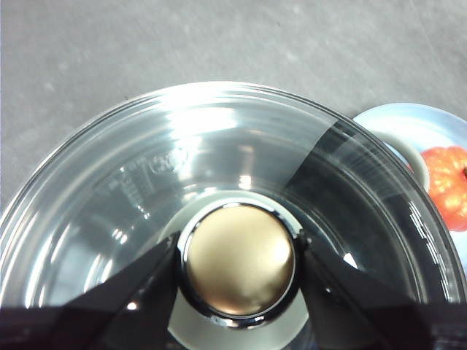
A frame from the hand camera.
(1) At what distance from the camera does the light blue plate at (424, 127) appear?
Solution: About 15 inches.
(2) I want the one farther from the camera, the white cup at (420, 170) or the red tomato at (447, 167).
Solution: The red tomato.
